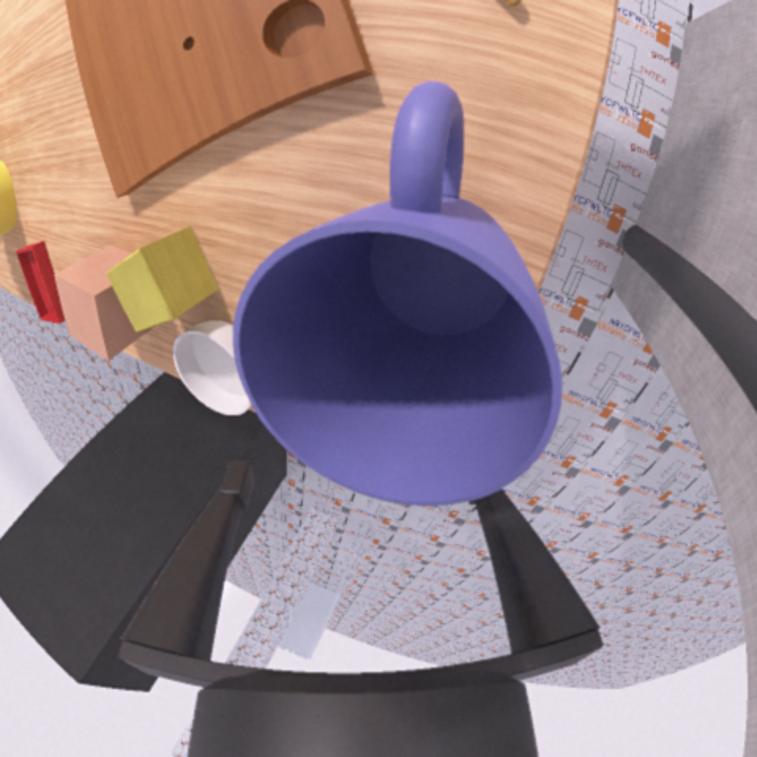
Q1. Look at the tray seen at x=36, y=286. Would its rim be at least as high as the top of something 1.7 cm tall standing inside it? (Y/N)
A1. N

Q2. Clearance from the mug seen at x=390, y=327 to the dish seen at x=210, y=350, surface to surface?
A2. 7.5 cm

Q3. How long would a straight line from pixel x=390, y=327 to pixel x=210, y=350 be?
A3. 11.8 cm

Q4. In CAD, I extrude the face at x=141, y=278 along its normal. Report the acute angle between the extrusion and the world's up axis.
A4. 2°

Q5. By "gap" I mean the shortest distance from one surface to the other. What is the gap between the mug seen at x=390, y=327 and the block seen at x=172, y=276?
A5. 8.2 cm

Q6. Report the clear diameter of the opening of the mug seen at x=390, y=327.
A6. 6.7 cm

